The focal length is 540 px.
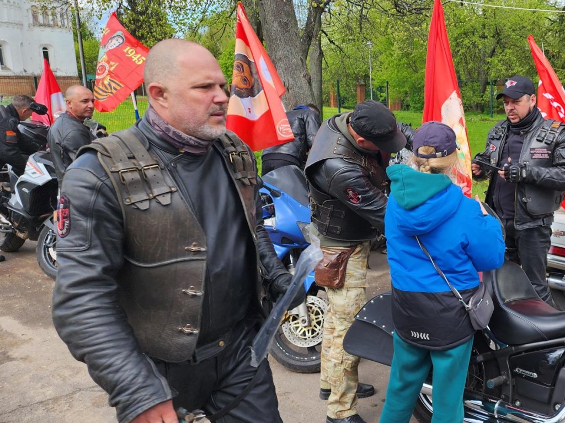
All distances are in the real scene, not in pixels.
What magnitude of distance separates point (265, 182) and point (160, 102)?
84.1 inches

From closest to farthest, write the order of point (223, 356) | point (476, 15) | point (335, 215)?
point (223, 356) < point (335, 215) < point (476, 15)

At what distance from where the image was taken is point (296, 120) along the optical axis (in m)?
6.20

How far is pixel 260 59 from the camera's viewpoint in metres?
4.99

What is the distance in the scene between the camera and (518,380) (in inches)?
110

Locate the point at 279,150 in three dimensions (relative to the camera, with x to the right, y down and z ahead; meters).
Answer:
(-0.03, -0.68, 5.97)

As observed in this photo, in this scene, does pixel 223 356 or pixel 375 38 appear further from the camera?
pixel 375 38

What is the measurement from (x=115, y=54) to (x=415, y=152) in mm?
4996

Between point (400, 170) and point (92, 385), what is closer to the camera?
point (400, 170)

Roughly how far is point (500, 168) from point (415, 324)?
2.23 metres

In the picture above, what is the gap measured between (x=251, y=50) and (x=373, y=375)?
308cm

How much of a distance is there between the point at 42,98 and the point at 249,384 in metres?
7.90

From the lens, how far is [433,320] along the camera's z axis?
2518 mm

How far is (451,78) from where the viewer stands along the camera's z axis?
4398mm

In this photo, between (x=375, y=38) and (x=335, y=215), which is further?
(x=375, y=38)

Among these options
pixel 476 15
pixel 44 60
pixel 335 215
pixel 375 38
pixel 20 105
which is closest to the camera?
pixel 335 215

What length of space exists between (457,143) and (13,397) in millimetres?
3702

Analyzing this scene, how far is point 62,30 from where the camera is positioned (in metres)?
47.5

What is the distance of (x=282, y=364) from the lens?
13.1 ft

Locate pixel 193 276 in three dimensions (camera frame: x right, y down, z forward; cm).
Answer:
(-31, 23, 190)

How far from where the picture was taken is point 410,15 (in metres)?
12.3

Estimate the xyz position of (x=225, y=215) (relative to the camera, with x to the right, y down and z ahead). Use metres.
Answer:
(-0.22, 0.01, 2.07)

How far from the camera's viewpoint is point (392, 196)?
8.34 ft
